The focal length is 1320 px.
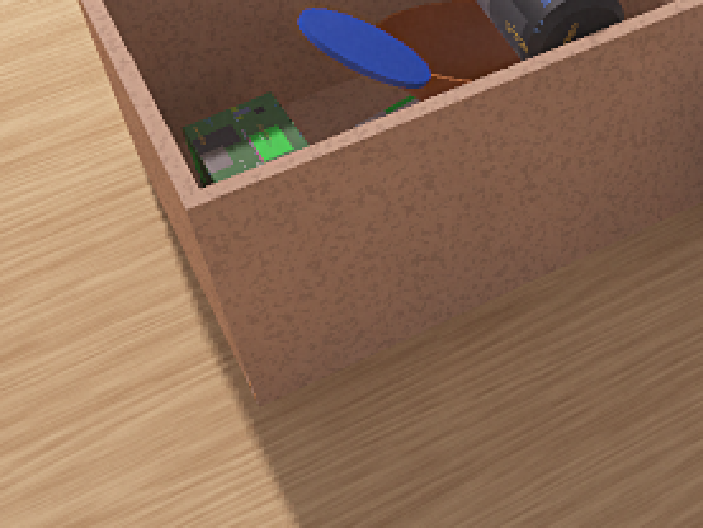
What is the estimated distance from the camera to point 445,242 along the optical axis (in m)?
0.795

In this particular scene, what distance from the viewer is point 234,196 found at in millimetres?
709

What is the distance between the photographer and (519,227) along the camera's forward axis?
813 mm

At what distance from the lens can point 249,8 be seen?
939 millimetres

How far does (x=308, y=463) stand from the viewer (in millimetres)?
792

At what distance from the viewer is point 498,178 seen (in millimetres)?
777

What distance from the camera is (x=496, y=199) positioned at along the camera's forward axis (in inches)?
31.03
